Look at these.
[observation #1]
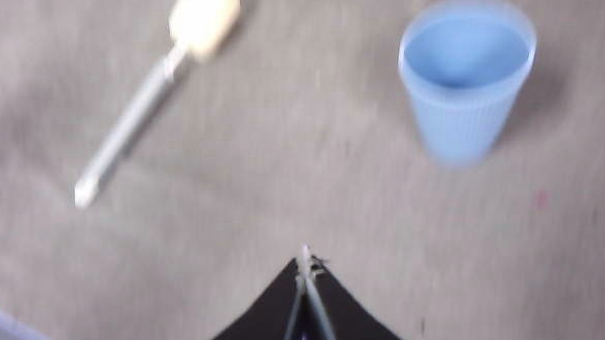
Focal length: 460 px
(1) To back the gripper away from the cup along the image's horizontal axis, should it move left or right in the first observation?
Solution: Left
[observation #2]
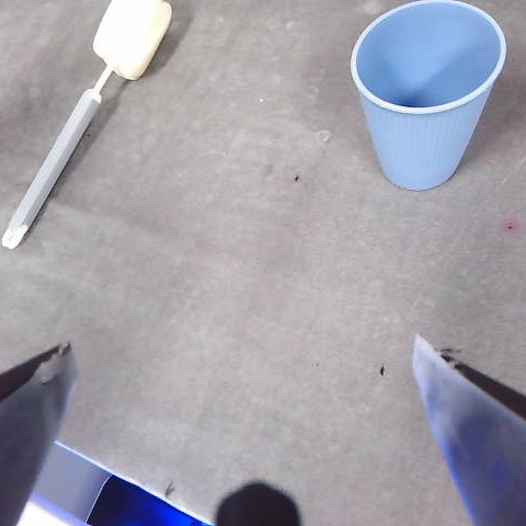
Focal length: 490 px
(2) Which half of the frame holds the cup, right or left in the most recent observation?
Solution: Right
